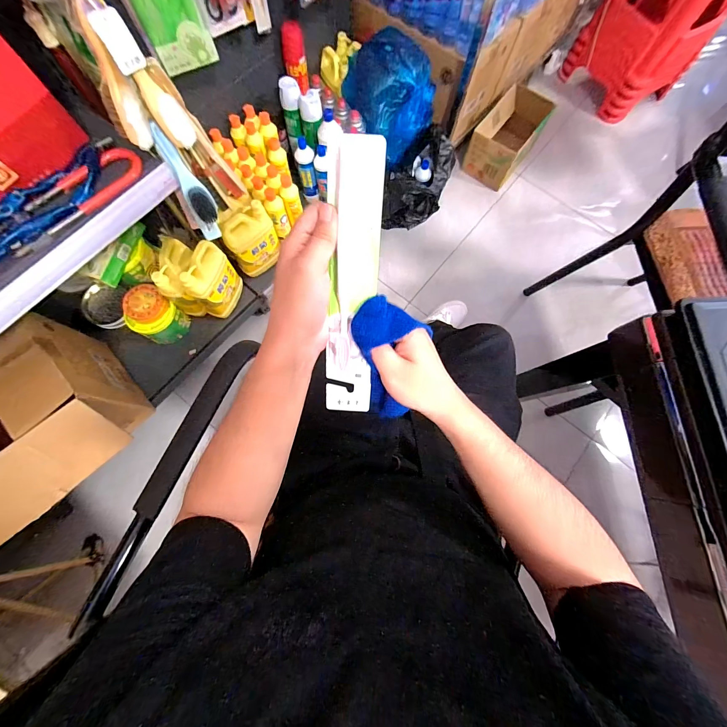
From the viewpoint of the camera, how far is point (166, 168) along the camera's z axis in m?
0.579

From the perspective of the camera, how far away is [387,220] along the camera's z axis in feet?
3.629

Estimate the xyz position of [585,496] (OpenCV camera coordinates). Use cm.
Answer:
(77.3, 46.5, 109.4)

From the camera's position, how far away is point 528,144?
1246 millimetres

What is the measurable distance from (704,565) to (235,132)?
134.8cm

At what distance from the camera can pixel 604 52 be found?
51.06 inches

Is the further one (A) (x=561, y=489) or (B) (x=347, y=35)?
(B) (x=347, y=35)

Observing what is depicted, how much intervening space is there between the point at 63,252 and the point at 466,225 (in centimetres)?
121.9

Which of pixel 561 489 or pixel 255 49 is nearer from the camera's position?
pixel 561 489

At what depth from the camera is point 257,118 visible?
3.031ft

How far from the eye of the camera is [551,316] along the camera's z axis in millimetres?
1471

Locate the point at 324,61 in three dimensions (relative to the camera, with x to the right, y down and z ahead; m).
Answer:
(-0.125, -0.980, 1.019)

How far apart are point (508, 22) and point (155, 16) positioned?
3.407 feet

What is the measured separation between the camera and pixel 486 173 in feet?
4.148

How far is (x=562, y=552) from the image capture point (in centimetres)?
27.7

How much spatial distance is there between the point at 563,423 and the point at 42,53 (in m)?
1.540

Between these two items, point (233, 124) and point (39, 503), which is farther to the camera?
point (233, 124)

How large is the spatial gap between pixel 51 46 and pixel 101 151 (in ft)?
0.617

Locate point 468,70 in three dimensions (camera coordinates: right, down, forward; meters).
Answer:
(0.324, -0.906, 0.971)

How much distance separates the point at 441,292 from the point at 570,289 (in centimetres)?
67.2

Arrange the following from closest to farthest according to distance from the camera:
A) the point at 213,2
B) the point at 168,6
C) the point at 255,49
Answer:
the point at 168,6 → the point at 213,2 → the point at 255,49

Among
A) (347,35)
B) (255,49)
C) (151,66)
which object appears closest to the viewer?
(151,66)

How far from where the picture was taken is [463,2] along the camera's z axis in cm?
87.2
